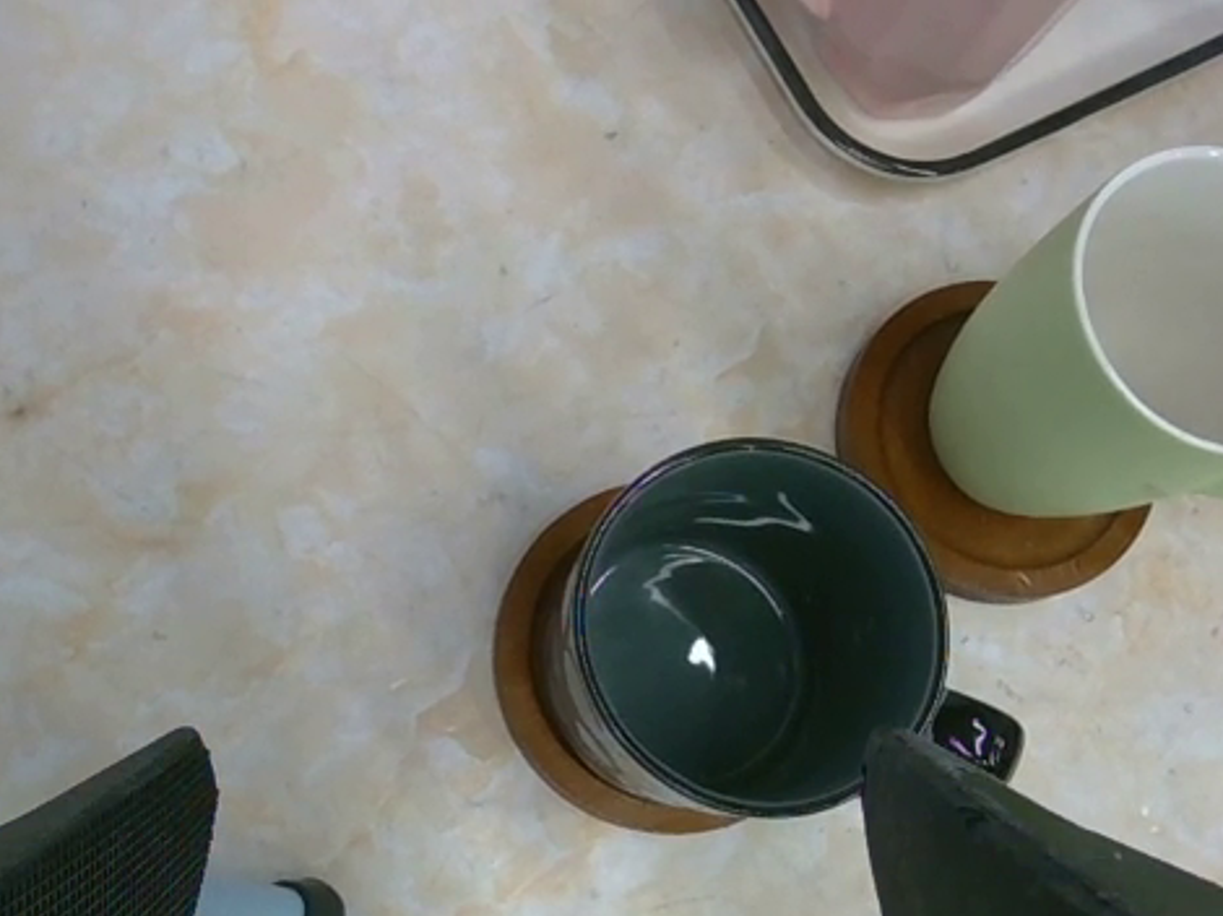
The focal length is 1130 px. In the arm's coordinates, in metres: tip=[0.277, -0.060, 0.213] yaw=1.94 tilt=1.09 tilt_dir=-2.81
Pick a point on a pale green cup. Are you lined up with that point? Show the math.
Pale green cup: pixel (1164, 347)
Where the gripper would land if lowered straight down: (483, 817)
Offset right in the picture: about 0.197 m
Offset up in the picture: about 0.135 m
Picture right, in the arm's axes = (cos(yaw), sin(yaw)) = (cos(1.94), sin(1.94)) = (-0.361, 0.933)
Picture up, in the arm's axes = (-sin(yaw), cos(yaw)) = (-0.933, -0.361)
Move = offset right * picture right + offset up * picture up = 0.197 * (-0.361, 0.933) + 0.135 * (-0.933, -0.361) = (-0.197, 0.135) m
Goal = tip + move = (0.277, -0.060) + (-0.197, 0.135) = (0.080, 0.075) m
Length of the move = sqrt((-0.197)^2 + 0.135^2) = 0.239 m
Lined up (within 0.02 m)? 0.239 >= 0.02, so no
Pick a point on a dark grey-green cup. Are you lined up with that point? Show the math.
Dark grey-green cup: pixel (742, 641)
Where the gripper would land if lowered straight down: (483, 817)
Offset right in the picture: about 0.080 m
Offset up in the picture: about 0.054 m
Picture right, in the arm's axes = (cos(yaw), sin(yaw)) = (cos(1.94), sin(1.94)) = (-0.361, 0.933)
Picture up, in the arm's axes = (-sin(yaw), cos(yaw)) = (-0.933, -0.361)
Move = offset right * picture right + offset up * picture up = 0.080 * (-0.361, 0.933) + 0.054 * (-0.933, -0.361) = (-0.079, 0.055) m
Goal = tip + move = (0.277, -0.060) + (-0.079, 0.055) = (0.198, -0.005) m
Length of the move = sqrt((-0.079)^2 + 0.055^2) = 0.096 m
Lined up (within 0.02 m)? 0.096 >= 0.02, so no
